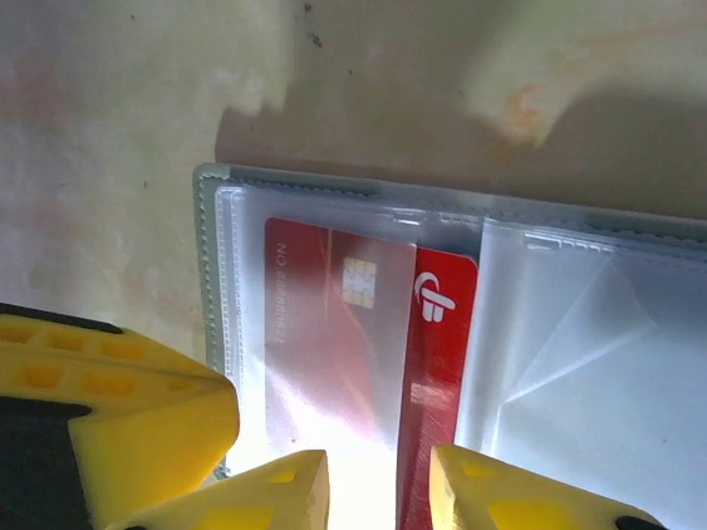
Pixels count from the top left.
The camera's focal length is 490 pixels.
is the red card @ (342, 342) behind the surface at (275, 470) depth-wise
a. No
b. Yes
b
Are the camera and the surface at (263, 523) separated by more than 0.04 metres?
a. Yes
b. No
a
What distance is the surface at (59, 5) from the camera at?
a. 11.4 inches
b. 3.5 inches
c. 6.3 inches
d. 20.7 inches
c
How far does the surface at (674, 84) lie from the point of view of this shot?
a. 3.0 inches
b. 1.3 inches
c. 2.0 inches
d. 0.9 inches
a
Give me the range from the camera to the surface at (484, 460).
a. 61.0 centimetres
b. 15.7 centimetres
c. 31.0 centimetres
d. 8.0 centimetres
d
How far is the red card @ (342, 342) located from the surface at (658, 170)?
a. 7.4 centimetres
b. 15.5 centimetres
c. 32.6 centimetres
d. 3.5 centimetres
a
